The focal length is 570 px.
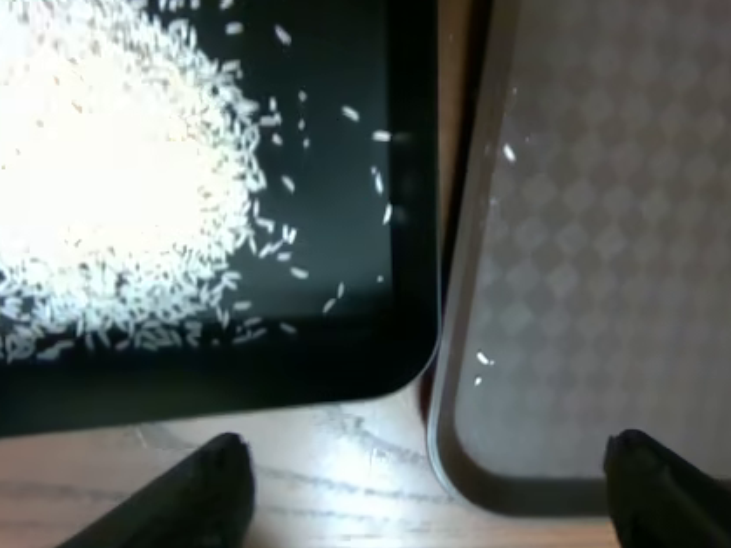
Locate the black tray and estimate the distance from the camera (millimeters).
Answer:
[300,384], 203 millimeters

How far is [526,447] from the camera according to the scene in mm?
249

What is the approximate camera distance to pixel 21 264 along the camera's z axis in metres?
0.209

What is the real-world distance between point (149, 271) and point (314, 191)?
0.066 m

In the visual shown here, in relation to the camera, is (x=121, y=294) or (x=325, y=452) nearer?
(x=121, y=294)

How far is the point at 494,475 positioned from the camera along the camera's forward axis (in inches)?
9.88

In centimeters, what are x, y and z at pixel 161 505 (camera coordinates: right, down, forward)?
(-2.5, 2.9, 7.4)

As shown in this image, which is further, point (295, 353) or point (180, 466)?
point (295, 353)

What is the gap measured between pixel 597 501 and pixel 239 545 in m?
0.212

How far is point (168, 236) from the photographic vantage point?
21.0 cm

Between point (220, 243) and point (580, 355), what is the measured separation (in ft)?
0.512

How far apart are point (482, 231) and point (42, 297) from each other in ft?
0.534

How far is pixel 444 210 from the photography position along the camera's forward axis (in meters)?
0.219

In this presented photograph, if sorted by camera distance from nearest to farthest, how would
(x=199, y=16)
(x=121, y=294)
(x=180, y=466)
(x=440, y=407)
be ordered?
(x=180, y=466)
(x=199, y=16)
(x=121, y=294)
(x=440, y=407)

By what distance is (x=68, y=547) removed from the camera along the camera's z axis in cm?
6.5

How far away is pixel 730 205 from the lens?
23.1 cm

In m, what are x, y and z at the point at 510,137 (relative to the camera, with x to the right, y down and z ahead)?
(0.057, -0.053, 0.215)

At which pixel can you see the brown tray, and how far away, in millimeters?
(717,208), 231 millimeters

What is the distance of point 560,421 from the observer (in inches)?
9.77
